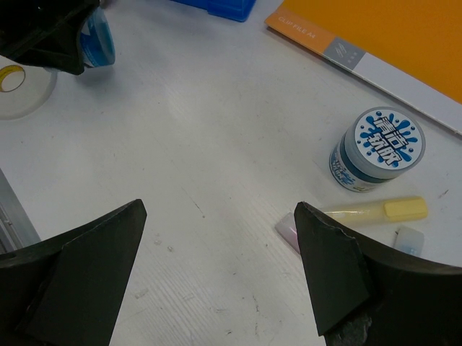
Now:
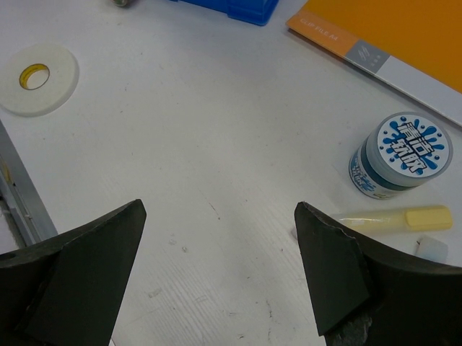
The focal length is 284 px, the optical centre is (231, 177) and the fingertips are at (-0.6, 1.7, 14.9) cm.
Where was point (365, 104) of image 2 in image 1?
[343, 99]
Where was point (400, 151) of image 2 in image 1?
[376, 144]
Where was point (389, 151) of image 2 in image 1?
[366, 144]
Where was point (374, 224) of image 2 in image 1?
[354, 216]
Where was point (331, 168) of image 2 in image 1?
[312, 163]
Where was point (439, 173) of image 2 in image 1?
[413, 165]
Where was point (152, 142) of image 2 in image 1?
[134, 142]
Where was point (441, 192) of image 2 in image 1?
[416, 183]
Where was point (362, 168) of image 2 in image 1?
[342, 162]
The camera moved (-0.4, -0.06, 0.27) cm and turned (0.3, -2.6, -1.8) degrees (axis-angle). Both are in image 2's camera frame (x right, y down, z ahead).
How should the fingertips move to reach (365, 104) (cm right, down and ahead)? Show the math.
Match in image 1: (343, 99)
Lens distortion: small
Without the rotation = (343, 99) rotated by (-0.3, 2.6, 1.8) degrees = (360, 103)
Disparity in x = 360 − 365 = -5 px, too small to triangulate
Depth ≈ 32.7 cm
Right of the camera ≈ 15.6 cm
Down from the camera ≈ -8.5 cm
Offset = (right, down, depth) − fingertips = (15.6, -8.5, 32.7) − (-0.6, 1.7, 14.9) = (16.2, -10.2, 17.8) cm
Would the fingertips close on that exact spot? no
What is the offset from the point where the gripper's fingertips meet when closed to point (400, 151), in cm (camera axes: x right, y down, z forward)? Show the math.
Match in image 1: (376, 144)
Lens distortion: small
Without the rotation = (376, 144) rotated by (-0.3, 2.6, 1.8) degrees = (394, 150)
Disparity in x = 394 − 400 = -6 px, too small to triangulate
Depth ≈ 23.7 cm
Right of the camera ≈ 14.3 cm
Down from the camera ≈ -2.2 cm
Offset = (right, down, depth) − fingertips = (14.3, -2.2, 23.7) − (-0.6, 1.7, 14.9) = (14.9, -3.9, 8.8) cm
Would the fingertips close on that exact spot? no
